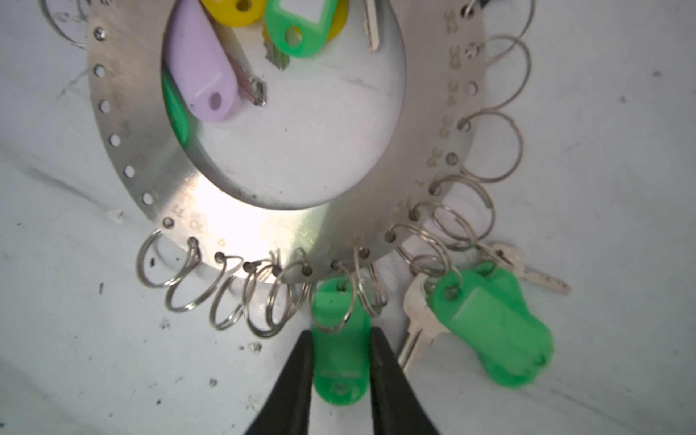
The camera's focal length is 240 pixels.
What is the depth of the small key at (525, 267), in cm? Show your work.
Physical span ~ 3.2 cm
Edges: (492, 243), (561, 294)
Apparent span = sqrt((561 - 492)**2 + (294 - 243)**2) = 86 px
Depth = focal length * physical span / apparent span = 240 * 3.2 / 86 = 8.9 cm
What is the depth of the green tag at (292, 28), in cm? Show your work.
Physical span ~ 2.2 cm
Edges: (267, 28), (329, 28)
Apparent span = 329 - 267 = 62 px
Depth = focal length * physical span / apparent span = 240 * 2.2 / 62 = 8.5 cm
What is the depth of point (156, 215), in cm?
9.4
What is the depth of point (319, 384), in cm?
8.9
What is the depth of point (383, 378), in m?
0.069
